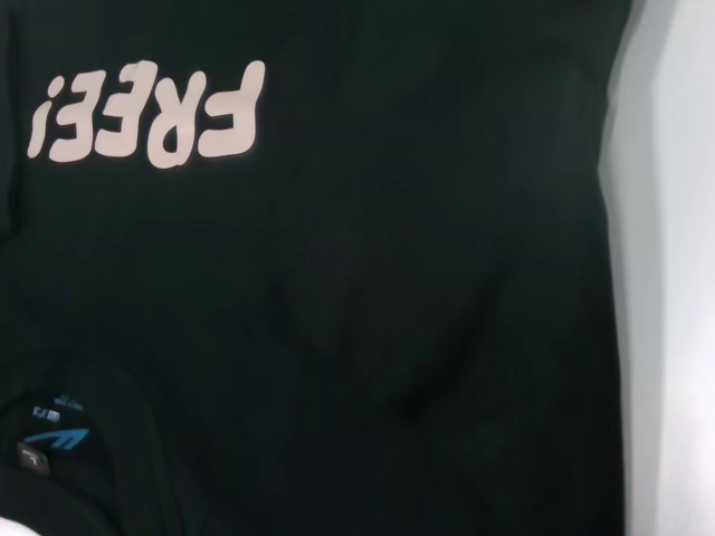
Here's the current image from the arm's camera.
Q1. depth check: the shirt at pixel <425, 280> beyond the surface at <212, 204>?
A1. no

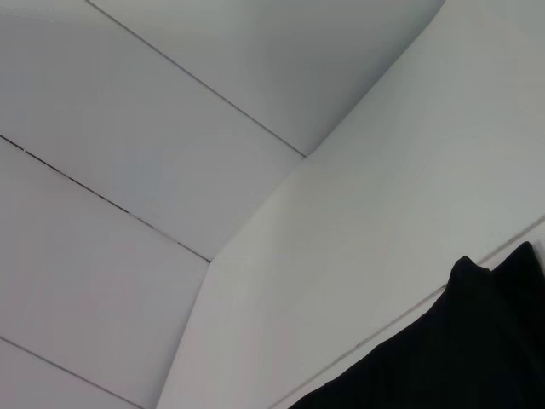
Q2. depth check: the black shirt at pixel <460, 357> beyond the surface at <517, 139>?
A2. no

